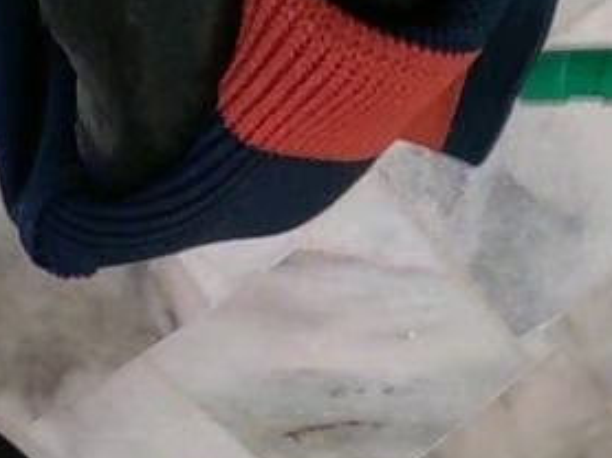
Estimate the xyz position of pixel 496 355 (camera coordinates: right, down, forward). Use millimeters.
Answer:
(203, 138, 996)

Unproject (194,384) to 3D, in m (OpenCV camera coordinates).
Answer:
(-0.125, 0.172, 0.968)

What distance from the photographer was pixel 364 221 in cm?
90.1

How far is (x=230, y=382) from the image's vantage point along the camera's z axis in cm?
97.2

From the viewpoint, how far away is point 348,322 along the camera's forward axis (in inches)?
37.53

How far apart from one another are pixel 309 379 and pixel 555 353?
0.269 m

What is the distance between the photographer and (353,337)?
96.3 cm

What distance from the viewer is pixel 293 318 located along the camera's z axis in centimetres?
94.2

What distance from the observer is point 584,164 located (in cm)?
90.5

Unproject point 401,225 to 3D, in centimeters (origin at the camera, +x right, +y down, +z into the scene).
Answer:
(9.2, -0.3, 90.7)

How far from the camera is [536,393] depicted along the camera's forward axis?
3.370 ft

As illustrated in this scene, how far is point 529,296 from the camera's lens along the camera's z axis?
38.04 inches

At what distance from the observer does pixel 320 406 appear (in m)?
1.002

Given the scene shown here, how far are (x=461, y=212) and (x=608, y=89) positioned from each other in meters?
0.680
